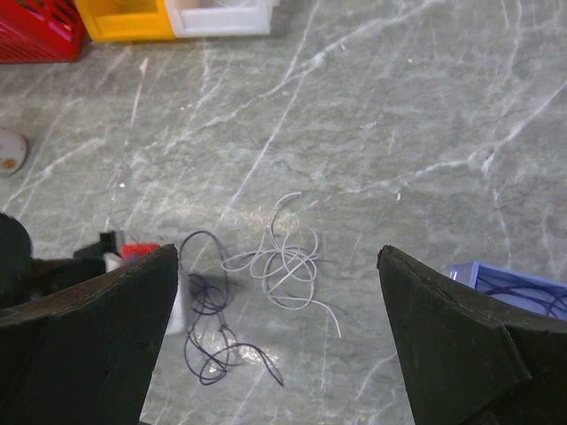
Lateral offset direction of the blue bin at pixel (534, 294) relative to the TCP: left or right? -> right
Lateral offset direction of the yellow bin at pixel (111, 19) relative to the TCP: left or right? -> left
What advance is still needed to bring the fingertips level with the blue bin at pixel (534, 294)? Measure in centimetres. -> 6.0
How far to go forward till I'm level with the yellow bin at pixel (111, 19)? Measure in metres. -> 0.372
